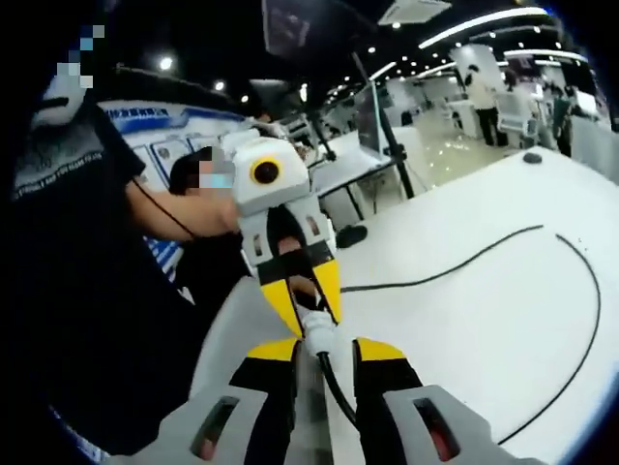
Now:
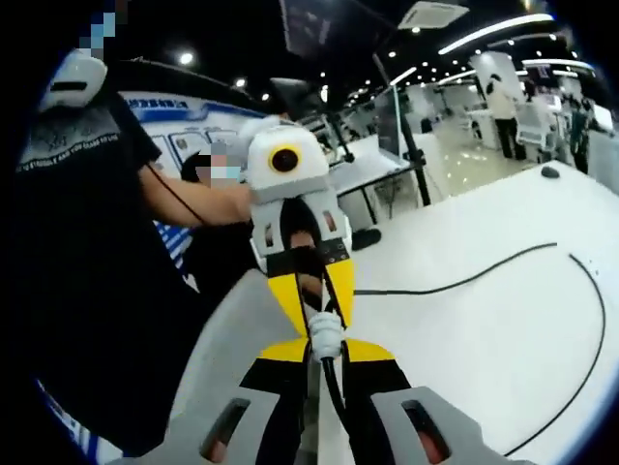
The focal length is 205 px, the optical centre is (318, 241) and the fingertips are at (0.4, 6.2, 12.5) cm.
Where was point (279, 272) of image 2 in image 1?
[270, 279]
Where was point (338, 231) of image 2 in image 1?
[322, 234]
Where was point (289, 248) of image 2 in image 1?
[278, 255]
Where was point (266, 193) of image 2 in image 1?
[251, 205]
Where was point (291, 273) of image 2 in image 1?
[281, 279]
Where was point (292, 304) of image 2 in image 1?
[285, 307]
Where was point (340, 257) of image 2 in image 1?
[326, 258]
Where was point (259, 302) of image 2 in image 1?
[255, 308]
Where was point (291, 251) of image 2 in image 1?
[280, 257]
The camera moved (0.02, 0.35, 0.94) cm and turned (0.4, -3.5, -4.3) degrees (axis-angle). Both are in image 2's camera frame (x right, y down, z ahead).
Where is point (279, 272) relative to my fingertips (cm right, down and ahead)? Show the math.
Match in image 1: (270, 279)
Lens distortion: small
Corrected for the turn = (270, 279) rotated by (-0.4, 3.5, 4.3) degrees = (280, 277)
Parallax in y = 277 - 272 = 5 px, too small to triangulate
Estimated depth ≈ 16.2 cm
Right of the camera = (x - centre x) * depth / focal length = (279 - 318) * 16.2 / 205 = -3.1 cm
Down from the camera = (y - centre y) * depth / focal length = (272 - 241) * 16.2 / 205 = 2.4 cm
Offset = (right, down, depth) - fingertips = (-3.1, 2.4, 16.2) - (0.4, 6.2, 12.5) = (-3.5, -3.8, 3.7) cm
Would closing now pinch that exact spot? no
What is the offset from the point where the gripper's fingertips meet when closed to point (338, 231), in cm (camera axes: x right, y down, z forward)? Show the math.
Match in image 1: (322, 234)
Lens distortion: small
Corrected for the turn = (322, 234) rotated by (-0.4, 3.5, 4.3) degrees = (335, 236)
Parallax in y = 236 - 231 = 5 px, too small to triangulate
Estimated depth ≈ 17.9 cm
Right of the camera = (x - centre x) * depth / focal length = (338 - 318) * 17.9 / 205 = 1.7 cm
Down from the camera = (y - centre y) * depth / focal length = (231 - 241) * 17.9 / 205 = -0.9 cm
Offset = (right, down, depth) - fingertips = (1.7, -0.9, 17.9) - (0.4, 6.2, 12.5) = (1.3, -7.1, 5.4) cm
Would closing now pinch that exact spot? no
